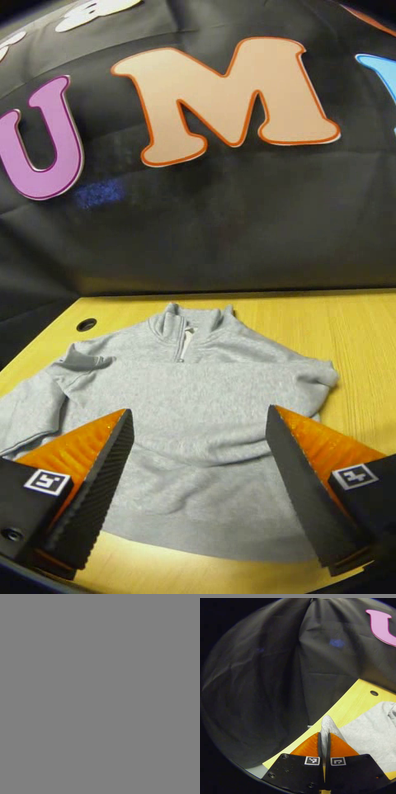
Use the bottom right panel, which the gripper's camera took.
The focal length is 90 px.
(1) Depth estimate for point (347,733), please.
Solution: 8in
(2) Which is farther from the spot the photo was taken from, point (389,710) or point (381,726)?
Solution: point (389,710)
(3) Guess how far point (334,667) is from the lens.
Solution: 20in
